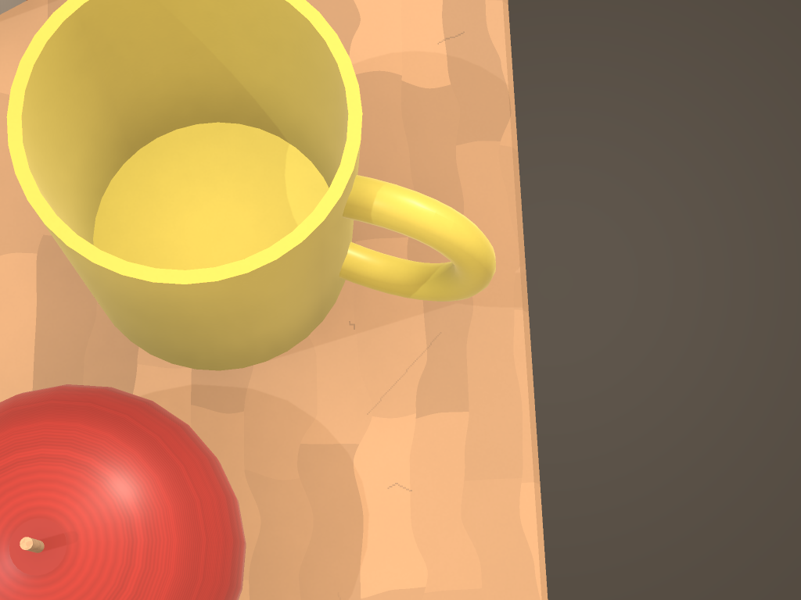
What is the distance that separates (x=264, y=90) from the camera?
0.319 metres

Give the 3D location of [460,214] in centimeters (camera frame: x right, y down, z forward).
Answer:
(1.3, -1.9, 27.3)

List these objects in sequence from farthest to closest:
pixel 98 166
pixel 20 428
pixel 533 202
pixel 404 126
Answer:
pixel 533 202, pixel 404 126, pixel 98 166, pixel 20 428

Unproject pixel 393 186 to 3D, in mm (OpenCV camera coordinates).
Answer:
(-2, -25, 268)

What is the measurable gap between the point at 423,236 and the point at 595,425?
2.611 ft

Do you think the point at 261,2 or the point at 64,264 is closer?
the point at 261,2

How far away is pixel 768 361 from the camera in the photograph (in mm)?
1063

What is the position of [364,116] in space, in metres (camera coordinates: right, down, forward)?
(-0.010, -0.053, 0.354)

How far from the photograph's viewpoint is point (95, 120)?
1.004ft

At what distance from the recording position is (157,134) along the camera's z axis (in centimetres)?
34.2

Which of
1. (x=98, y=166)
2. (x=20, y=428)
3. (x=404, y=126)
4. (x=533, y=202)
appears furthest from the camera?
(x=533, y=202)

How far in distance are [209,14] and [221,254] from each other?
2.95 inches

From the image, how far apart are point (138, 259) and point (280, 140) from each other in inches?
2.06

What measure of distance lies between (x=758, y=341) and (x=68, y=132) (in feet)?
2.858

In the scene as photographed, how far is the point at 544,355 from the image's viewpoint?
105.1 cm

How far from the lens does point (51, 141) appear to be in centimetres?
28.1

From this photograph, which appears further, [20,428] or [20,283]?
[20,283]

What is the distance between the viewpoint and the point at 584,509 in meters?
1.019

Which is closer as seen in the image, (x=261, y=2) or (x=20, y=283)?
(x=261, y=2)

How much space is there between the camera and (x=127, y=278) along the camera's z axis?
0.816 ft

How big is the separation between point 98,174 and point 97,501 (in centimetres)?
10.8

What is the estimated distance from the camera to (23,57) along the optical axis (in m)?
0.258

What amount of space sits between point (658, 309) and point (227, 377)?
78.6 centimetres
